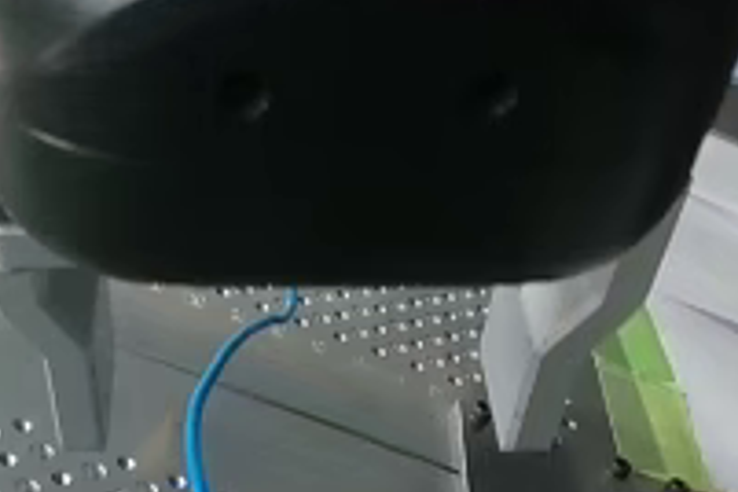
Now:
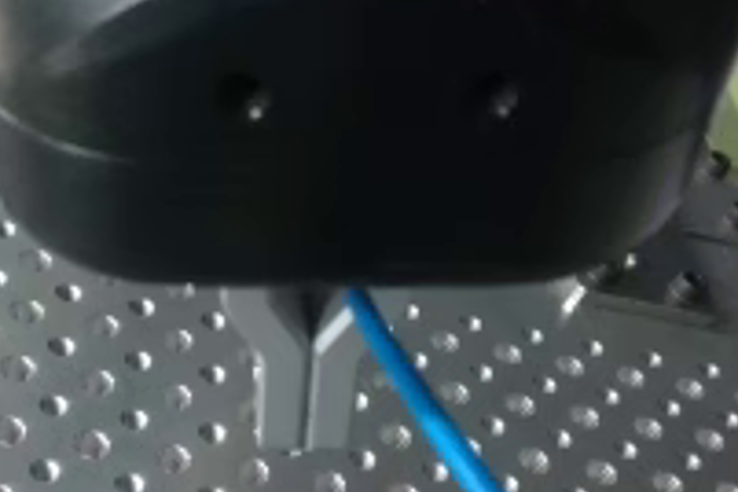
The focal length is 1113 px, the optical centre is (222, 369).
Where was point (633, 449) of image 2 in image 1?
out of view
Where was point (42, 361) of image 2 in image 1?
out of view
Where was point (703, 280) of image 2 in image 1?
out of view
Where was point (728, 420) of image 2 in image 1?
out of view
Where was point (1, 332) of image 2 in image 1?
out of view
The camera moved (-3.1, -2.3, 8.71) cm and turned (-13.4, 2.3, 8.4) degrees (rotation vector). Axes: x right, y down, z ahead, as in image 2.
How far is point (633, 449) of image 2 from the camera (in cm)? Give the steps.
Match in image 1: out of view, so can't triangulate
Estimated depth: about 31.6 cm
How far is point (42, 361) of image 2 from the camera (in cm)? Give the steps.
Match in image 1: out of view, so can't triangulate
Estimated depth: about 27.8 cm
